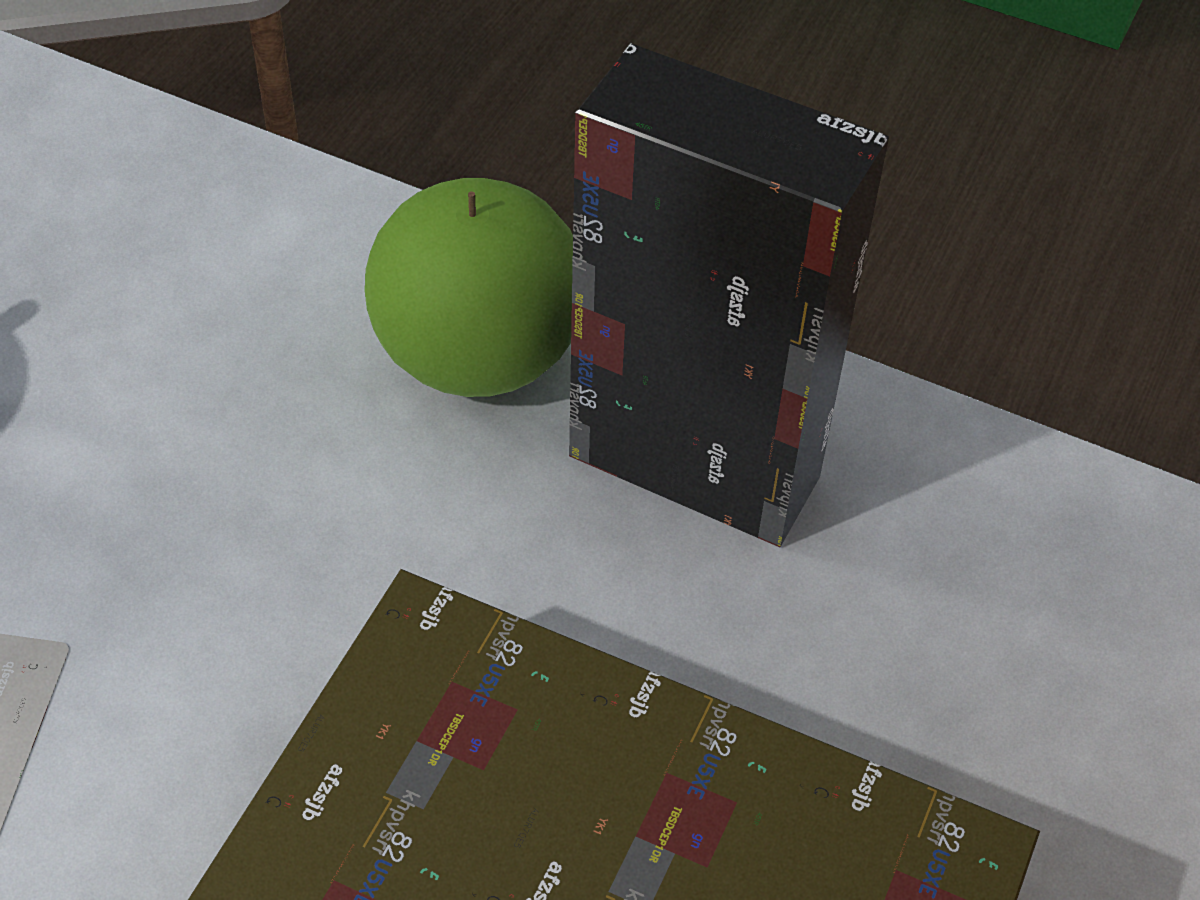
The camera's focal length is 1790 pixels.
Report the point-to-point distance between the box at x=713, y=286 and the spot at x=1068, y=326.
Answer: 56.9 inches
Quick one: depth of the spot at x=803, y=723?
Answer: 23.8 inches
Figure out whether the spot at x=1068, y=326 or the spot at x=486, y=805 is nearer the camera.
Answer: the spot at x=486, y=805
What's the 3D distance the spot at x=296, y=878 to the spot at x=466, y=227?
Answer: 9.6 inches
Is the spot at x=296, y=878 or is the spot at x=466, y=227 the farther one from the camera?
Answer: the spot at x=466, y=227
